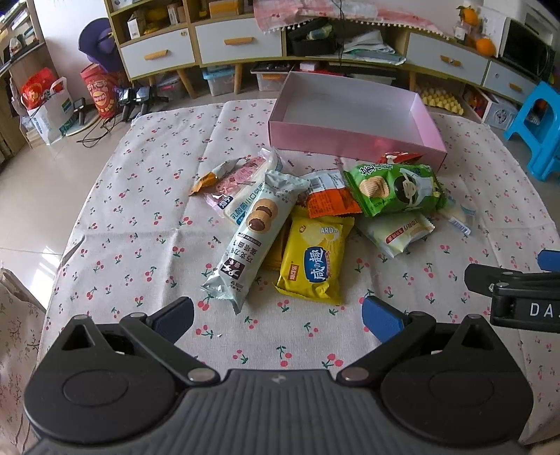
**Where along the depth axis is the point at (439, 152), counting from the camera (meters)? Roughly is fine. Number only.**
0.29

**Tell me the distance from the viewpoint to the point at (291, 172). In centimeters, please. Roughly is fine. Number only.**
29

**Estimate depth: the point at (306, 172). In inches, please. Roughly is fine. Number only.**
13

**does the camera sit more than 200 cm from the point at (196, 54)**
no

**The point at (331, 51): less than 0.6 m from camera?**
no

